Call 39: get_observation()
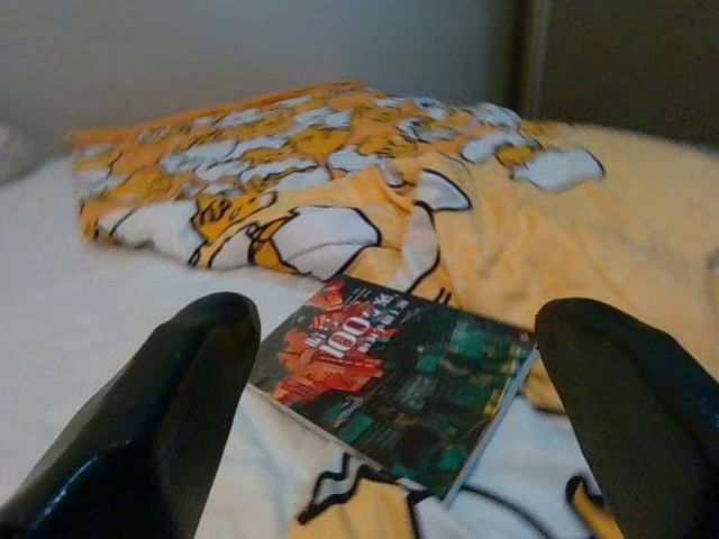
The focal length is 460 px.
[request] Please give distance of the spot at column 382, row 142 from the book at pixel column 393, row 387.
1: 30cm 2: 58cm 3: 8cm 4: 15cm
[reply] 2
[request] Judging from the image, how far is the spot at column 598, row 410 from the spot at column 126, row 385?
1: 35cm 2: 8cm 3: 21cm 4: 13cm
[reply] 2
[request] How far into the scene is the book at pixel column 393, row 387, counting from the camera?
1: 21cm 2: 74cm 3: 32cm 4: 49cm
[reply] 3
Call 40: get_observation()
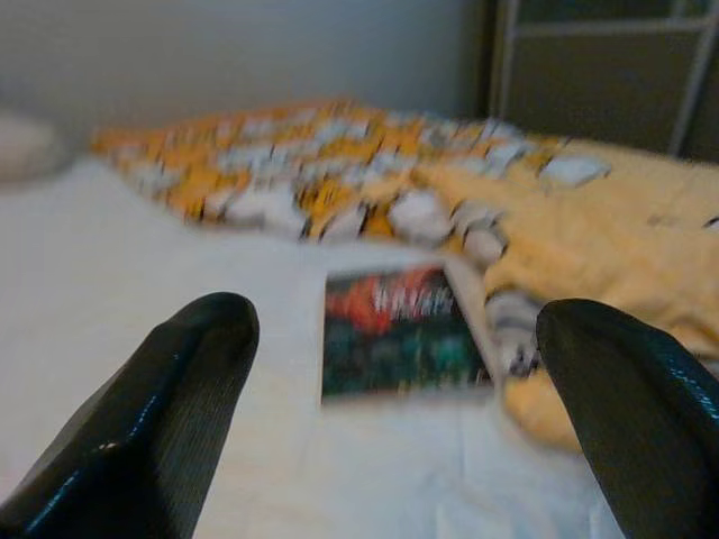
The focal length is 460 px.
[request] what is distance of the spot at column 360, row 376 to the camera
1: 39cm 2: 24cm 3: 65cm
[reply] 1
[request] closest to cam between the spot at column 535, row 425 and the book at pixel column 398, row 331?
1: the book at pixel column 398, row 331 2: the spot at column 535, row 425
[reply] 2
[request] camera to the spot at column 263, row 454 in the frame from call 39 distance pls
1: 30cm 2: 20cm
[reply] 1
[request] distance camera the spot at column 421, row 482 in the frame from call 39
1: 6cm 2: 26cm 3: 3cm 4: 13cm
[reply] 2
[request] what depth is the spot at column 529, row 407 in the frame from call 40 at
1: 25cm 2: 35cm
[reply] 2
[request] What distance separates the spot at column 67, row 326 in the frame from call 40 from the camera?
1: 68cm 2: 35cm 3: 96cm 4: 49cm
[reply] 4
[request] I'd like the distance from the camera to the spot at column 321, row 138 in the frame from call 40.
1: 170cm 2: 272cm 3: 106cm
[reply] 3
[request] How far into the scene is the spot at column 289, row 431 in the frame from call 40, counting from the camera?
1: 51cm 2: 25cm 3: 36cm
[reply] 3
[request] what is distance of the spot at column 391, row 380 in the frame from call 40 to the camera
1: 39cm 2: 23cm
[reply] 1
